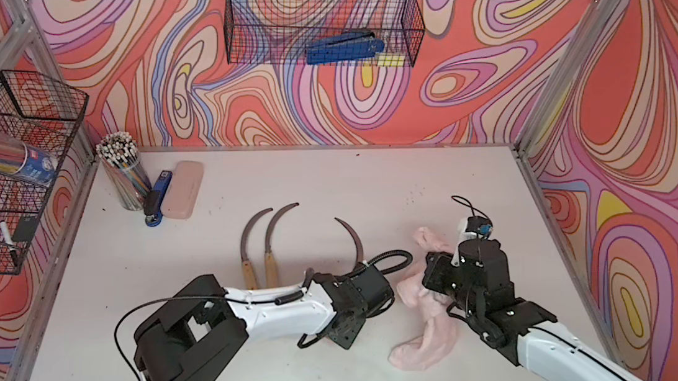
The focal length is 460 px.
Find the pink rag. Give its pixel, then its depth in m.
(438, 343), 0.823 m
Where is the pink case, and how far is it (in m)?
(182, 190), 1.098 m
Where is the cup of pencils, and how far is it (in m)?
(118, 154), 0.966 m
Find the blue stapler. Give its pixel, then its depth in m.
(164, 178), 1.112 m
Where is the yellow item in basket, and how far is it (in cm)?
(395, 61), 86.3 cm
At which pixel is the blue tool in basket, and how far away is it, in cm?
(351, 46), 92.4 cm
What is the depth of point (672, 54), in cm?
78.1
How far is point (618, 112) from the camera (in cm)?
89.6
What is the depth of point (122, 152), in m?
0.969
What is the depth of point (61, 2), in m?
0.950
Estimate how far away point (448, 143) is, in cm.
126.8
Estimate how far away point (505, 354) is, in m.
0.621
